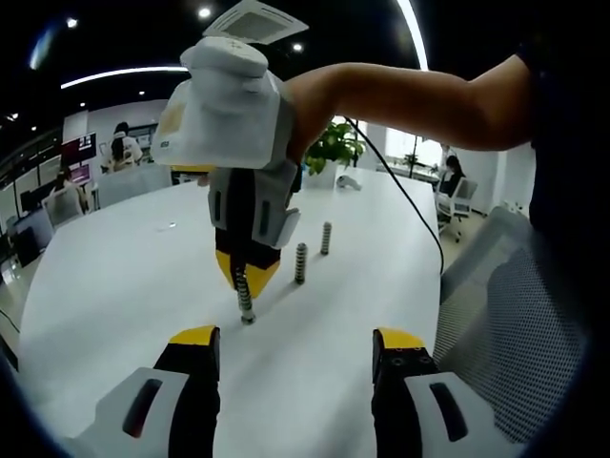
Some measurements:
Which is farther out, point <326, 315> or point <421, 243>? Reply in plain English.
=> Point <421, 243>, it's more distant.
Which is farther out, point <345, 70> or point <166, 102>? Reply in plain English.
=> Point <166, 102>, it's more distant.
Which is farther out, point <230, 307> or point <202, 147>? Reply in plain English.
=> Point <230, 307>, it's more distant.
